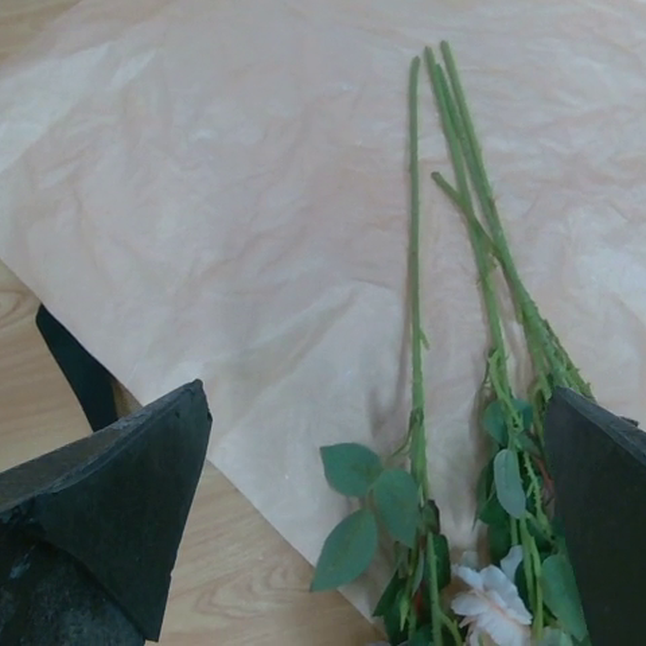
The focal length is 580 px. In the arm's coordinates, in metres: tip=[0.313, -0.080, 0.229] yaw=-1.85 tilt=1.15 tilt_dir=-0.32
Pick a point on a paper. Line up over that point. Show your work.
Paper: at (167, 164)
Where the gripper would land: (345, 446)
Error right in the image ≈ -0.119 m
Error up in the image ≈ 0.175 m
Image right, in the arm's axes = (cos(yaw), sin(yaw)) = (cos(-1.85), sin(-1.85)) = (-0.276, -0.961)
Image up, in the arm's axes = (-sin(yaw), cos(yaw)) = (0.961, -0.276)
Move = error right × image right + error up × image up = -0.119 × (-0.276, -0.961) + 0.175 × (0.961, -0.276) = (0.201, 0.066) m
Goal = tip + move = (0.313, -0.080) + (0.201, 0.066) = (0.514, -0.014) m
Distance to move = √(0.201² + 0.066²) = 0.212 m
Already lined up (within 0.02 m)? 0.212 ≥ 0.02, so no
